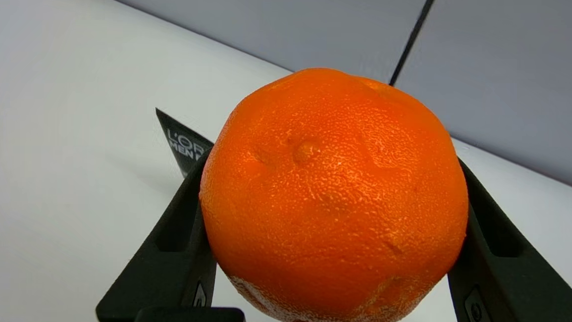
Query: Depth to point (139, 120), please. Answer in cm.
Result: Approximately 36 cm
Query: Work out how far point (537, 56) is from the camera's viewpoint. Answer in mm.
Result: Approximately 259 mm
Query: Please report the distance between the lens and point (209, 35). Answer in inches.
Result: Approximately 17 in
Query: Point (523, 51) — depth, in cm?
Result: Approximately 26 cm
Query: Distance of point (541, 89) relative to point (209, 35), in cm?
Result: Approximately 38 cm
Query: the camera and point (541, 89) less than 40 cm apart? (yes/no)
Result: Yes
